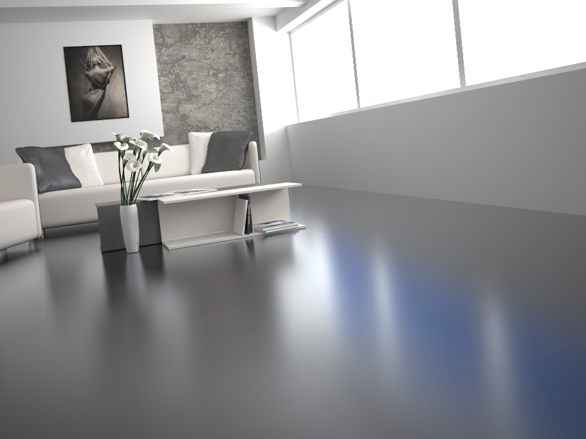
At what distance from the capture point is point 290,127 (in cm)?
814

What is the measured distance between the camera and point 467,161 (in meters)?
4.38

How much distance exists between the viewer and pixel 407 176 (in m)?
5.27

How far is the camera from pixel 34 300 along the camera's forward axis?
2.66 meters

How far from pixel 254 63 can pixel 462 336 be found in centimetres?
704

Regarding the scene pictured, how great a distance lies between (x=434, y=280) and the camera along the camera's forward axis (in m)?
2.33

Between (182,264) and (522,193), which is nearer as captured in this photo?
(182,264)

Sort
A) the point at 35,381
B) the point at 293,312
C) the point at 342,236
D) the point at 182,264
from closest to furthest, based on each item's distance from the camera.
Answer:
the point at 35,381 → the point at 293,312 → the point at 182,264 → the point at 342,236

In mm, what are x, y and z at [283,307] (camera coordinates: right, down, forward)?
(-38, 327, 2166)

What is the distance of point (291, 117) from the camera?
8.32m

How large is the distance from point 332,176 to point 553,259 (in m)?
4.55

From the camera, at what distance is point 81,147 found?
5.72m

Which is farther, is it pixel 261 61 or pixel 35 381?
pixel 261 61

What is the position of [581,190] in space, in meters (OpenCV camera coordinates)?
(1.73, -0.18, 3.41)

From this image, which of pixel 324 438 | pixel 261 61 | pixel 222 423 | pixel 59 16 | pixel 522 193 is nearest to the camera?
pixel 324 438

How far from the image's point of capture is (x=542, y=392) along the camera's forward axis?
1.33 meters

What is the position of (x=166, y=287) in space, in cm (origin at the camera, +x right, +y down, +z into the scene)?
(-59, 31, 266)

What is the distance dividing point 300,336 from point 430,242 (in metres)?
1.46

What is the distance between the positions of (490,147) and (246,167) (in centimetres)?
272

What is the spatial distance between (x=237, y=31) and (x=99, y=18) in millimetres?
2029

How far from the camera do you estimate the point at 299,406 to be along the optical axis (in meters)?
1.38

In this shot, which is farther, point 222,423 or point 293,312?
point 293,312

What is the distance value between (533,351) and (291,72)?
23.6 ft
